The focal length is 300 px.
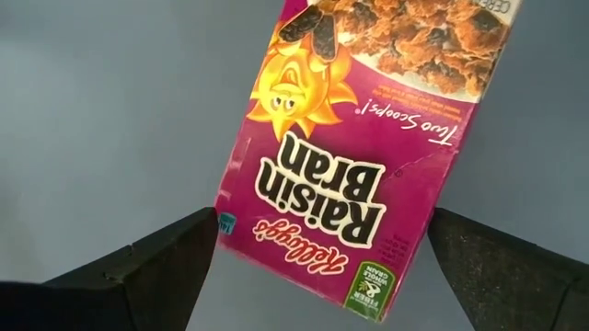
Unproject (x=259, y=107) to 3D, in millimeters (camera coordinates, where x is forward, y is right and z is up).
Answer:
(113, -14, 23)

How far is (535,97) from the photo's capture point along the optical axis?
0.127 metres

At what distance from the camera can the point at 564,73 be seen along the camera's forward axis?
0.407ft

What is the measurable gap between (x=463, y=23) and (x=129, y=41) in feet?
0.566

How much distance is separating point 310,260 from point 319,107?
0.056 meters

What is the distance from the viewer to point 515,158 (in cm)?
12.9

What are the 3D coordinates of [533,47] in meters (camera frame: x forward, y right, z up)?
(0.127, 0.101, 0.052)

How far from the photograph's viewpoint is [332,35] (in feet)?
0.341

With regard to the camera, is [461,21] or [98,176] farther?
[98,176]

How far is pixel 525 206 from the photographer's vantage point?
0.128 metres

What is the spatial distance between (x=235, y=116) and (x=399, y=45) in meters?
0.091

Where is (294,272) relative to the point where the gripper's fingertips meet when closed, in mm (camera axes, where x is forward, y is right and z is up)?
(1, -11, -20)

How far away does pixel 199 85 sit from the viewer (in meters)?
0.163

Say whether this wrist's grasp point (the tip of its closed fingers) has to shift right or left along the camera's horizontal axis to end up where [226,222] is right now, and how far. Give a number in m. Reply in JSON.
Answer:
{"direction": "left", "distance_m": 0.038}

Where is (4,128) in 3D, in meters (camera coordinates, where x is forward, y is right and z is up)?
(0.196, -0.194, 0.027)

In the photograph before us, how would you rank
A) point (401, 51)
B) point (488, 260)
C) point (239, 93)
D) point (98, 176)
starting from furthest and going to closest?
point (98, 176) → point (239, 93) → point (401, 51) → point (488, 260)

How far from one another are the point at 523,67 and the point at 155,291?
16.1cm

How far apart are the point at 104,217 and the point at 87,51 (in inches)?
3.99

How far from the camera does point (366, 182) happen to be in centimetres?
10.3

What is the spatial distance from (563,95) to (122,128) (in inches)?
8.70

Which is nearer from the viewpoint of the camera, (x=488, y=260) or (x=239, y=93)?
(x=488, y=260)

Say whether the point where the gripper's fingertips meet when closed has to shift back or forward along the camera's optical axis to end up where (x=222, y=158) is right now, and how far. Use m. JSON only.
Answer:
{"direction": "forward", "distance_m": 0.051}

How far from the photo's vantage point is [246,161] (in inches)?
4.53

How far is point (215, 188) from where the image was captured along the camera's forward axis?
0.161 metres

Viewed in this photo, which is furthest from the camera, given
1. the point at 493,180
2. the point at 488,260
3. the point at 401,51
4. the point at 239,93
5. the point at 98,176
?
the point at 98,176

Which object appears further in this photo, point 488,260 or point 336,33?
point 336,33

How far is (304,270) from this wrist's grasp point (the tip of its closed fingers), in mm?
20
